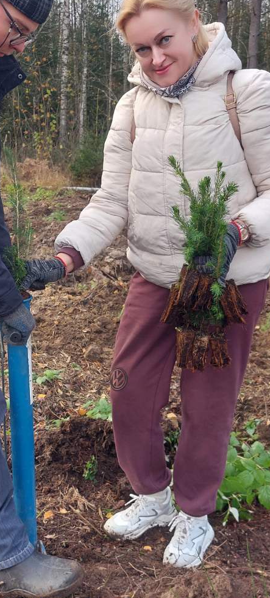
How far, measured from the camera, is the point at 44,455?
349 cm

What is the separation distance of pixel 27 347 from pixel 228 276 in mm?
792

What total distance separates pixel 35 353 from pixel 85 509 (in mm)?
2090

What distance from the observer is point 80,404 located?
412cm

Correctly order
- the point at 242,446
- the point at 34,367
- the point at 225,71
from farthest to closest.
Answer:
the point at 34,367, the point at 242,446, the point at 225,71

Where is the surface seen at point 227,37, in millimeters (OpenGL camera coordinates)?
(354, 1010, -2551)

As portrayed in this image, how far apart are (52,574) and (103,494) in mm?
891

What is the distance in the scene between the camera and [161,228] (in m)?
2.52

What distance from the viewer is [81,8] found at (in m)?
19.5

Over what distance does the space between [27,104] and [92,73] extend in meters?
2.66

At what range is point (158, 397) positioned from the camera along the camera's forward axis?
2726 mm

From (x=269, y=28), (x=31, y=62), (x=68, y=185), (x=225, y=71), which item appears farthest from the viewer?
(x=269, y=28)

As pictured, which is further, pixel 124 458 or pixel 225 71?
pixel 124 458

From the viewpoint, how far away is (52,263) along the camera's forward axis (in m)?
2.56

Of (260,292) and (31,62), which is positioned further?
(31,62)

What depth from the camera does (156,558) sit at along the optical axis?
111 inches

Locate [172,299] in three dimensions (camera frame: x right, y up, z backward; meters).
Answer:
(0.13, 0.00, -2.31)

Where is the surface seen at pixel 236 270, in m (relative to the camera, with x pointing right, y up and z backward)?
(0.37, 0.11, -2.45)

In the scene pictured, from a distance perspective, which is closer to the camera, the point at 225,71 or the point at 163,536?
the point at 225,71

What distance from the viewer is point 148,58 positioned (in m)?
2.40

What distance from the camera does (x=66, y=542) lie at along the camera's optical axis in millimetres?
2873

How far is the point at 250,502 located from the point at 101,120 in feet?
57.2

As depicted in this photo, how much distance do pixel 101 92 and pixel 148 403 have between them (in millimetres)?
18463
